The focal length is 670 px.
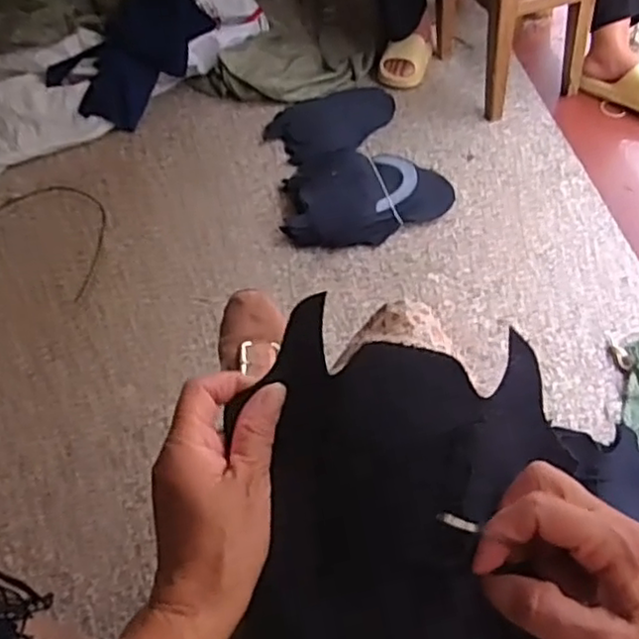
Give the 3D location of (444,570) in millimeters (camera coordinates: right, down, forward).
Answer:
(63, 127, 334)

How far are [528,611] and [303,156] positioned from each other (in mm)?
1164

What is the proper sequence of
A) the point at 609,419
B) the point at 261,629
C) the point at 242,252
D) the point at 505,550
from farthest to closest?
the point at 242,252 → the point at 609,419 → the point at 261,629 → the point at 505,550

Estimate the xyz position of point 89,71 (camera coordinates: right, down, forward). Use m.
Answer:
(-0.507, -0.552, 1.550)

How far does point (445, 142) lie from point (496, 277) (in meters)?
0.398

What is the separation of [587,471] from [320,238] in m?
0.616

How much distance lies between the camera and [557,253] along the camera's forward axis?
3.727 feet

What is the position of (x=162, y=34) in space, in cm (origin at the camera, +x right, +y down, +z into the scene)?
(-35.0, -64.5, 155.5)

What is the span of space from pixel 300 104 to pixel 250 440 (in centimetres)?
126.2

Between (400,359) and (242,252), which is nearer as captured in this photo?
(400,359)

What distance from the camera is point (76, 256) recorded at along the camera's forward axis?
128.2 cm

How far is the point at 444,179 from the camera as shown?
4.125ft

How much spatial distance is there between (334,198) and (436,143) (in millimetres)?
319

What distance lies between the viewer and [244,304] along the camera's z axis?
2.398ft

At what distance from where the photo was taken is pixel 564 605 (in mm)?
288

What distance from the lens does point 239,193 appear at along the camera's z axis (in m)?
1.330

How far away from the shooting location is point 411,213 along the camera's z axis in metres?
1.209

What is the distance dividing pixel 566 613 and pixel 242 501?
161 millimetres

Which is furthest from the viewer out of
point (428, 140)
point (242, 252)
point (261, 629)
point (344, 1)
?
point (344, 1)

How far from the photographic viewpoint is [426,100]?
58.19 inches

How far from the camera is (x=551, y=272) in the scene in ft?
3.643

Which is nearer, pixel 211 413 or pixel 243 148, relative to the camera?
pixel 211 413

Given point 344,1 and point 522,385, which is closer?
point 522,385
